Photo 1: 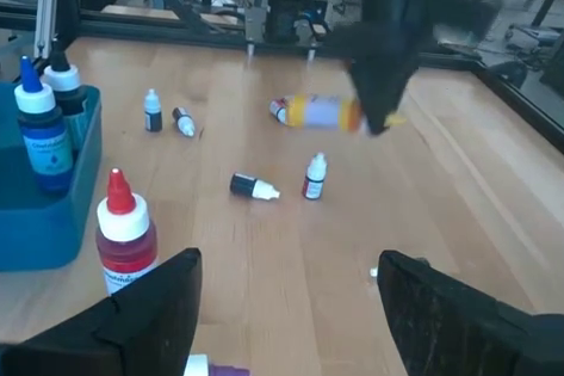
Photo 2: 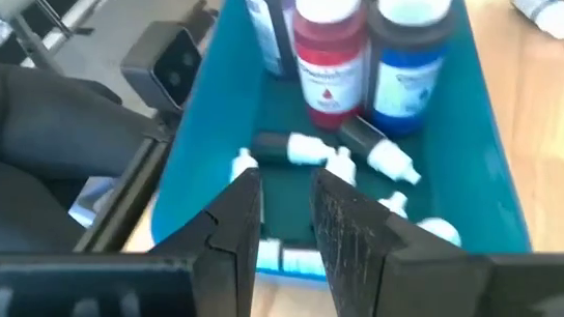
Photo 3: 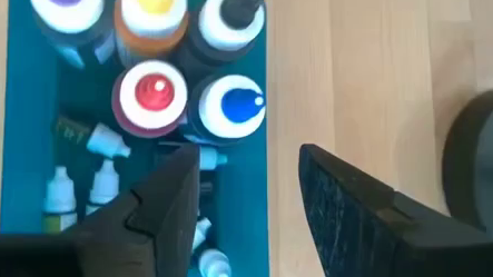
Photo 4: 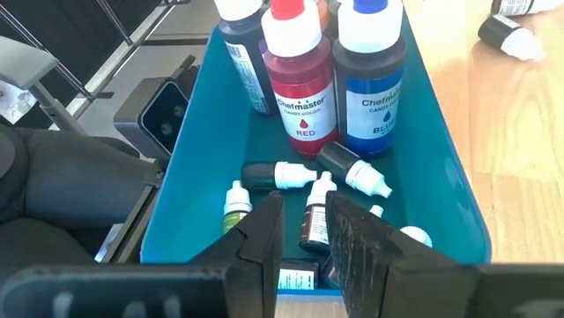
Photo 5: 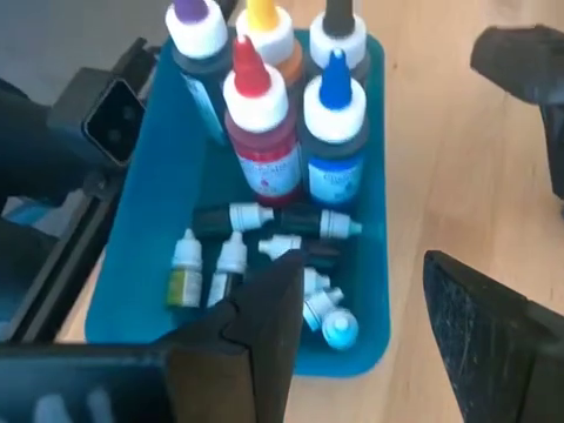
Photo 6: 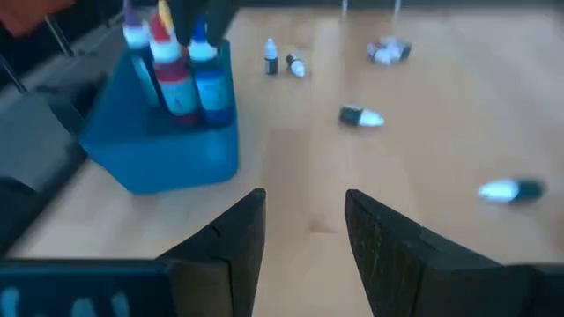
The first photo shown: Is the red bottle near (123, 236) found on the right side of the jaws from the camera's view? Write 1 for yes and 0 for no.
0
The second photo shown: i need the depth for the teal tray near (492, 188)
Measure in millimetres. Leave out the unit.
119
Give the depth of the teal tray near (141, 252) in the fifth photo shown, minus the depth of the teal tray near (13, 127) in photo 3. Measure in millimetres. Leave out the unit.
-33
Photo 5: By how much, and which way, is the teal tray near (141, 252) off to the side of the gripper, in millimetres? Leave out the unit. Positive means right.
-101
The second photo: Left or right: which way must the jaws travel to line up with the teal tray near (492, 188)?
right
